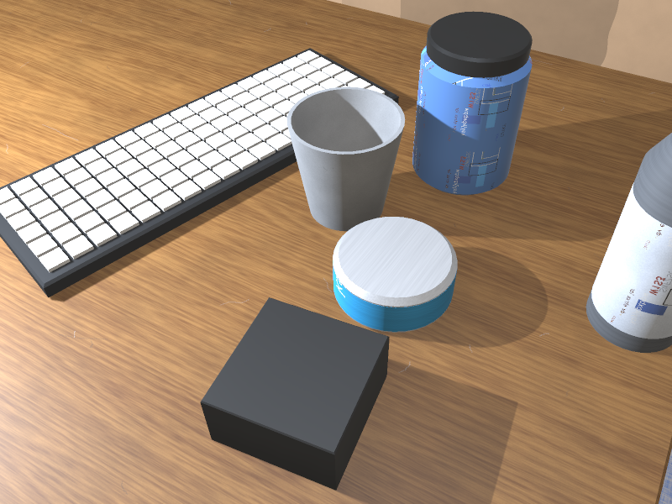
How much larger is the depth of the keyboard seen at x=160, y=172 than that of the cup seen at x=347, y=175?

roughly 81 mm

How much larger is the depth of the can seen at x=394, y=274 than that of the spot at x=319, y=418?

roughly 83 mm

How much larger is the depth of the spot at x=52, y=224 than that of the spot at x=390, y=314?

roughly 75 mm

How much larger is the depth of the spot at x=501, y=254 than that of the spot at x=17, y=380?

roughly 72 mm

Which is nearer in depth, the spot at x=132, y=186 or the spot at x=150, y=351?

the spot at x=150, y=351

